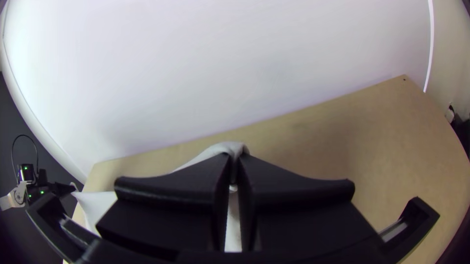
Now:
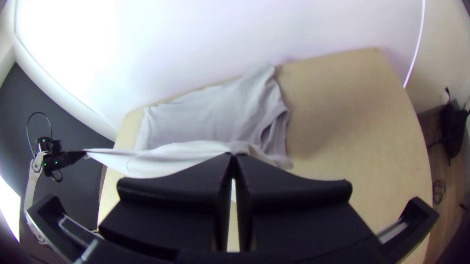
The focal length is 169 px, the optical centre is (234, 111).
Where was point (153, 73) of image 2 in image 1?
[117, 119]
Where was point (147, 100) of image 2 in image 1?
[114, 153]
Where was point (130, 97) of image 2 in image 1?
[96, 145]
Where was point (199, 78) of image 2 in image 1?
[174, 132]
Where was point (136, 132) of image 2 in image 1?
[99, 190]
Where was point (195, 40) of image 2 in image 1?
[166, 76]
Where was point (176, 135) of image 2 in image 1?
hidden
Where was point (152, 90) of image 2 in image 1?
[118, 142]
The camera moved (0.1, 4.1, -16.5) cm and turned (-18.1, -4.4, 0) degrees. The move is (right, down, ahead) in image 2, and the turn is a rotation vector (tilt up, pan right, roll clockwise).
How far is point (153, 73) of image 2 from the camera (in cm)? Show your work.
Same point in image 1: (117, 119)
Lens distortion: too large to triangulate
Depth ≈ 57.5 cm
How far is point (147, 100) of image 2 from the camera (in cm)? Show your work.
Same point in image 1: (114, 153)
Lens distortion: too large to triangulate
Depth ≈ 72.6 cm
